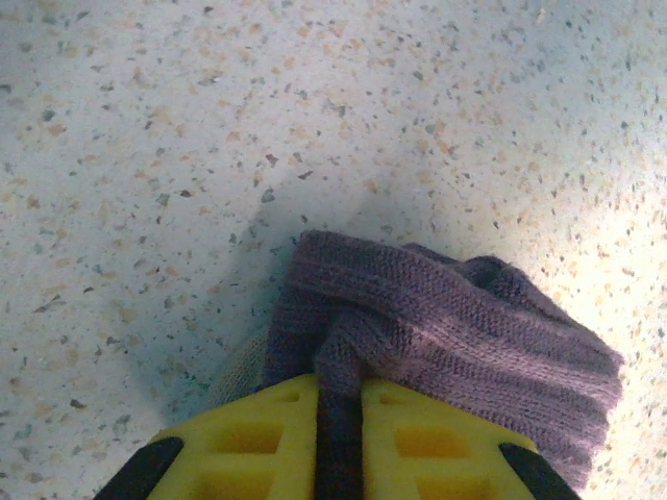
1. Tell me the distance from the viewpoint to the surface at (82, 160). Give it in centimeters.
Approximately 9.8 centimeters.
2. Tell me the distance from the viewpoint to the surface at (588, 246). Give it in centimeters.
Approximately 14.1 centimeters.
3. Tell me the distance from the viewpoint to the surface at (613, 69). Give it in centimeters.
Approximately 13.8 centimeters.
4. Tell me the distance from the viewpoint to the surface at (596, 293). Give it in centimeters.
Approximately 14.4 centimeters.
